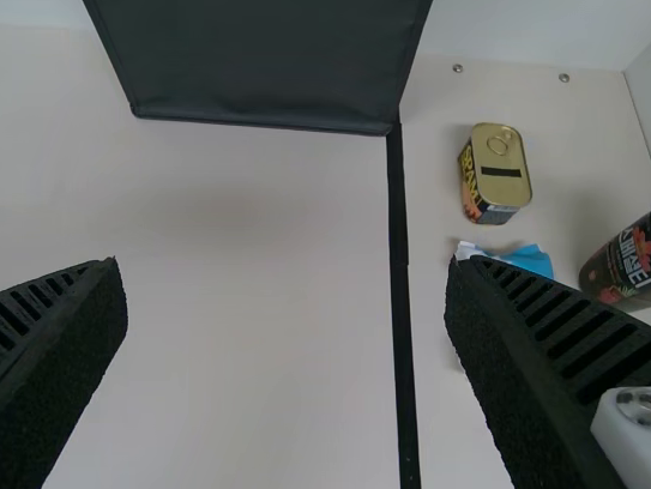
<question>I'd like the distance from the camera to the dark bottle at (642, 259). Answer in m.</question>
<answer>approx. 0.392 m</answer>
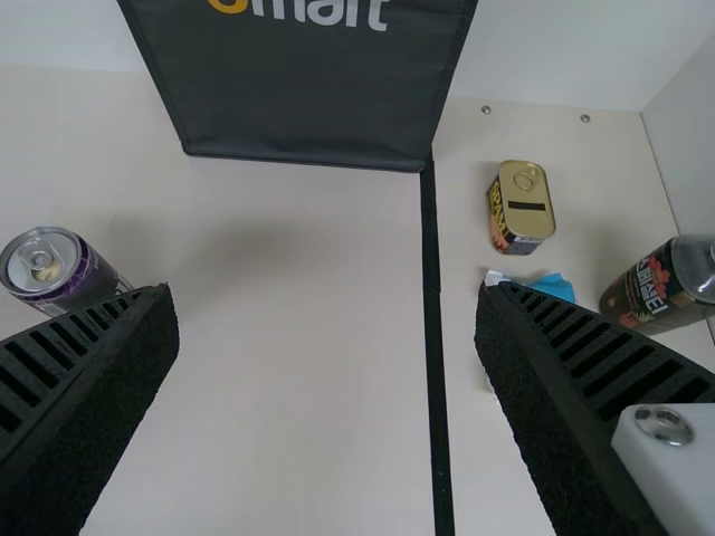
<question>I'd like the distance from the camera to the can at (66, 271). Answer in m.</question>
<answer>approx. 0.298 m</answer>
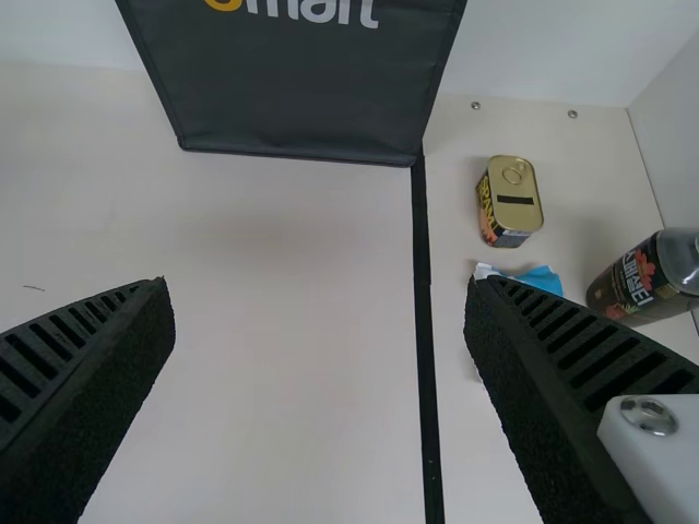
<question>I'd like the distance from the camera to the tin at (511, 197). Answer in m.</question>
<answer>approx. 0.474 m</answer>
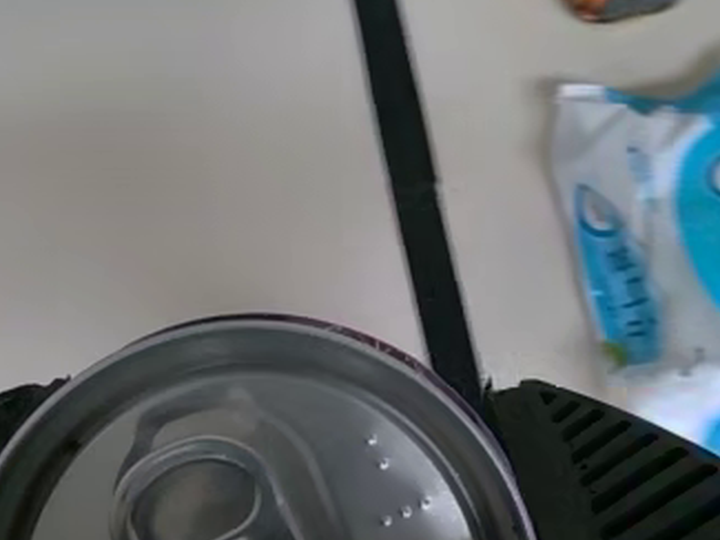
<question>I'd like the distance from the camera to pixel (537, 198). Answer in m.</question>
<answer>approx. 0.333 m</answer>
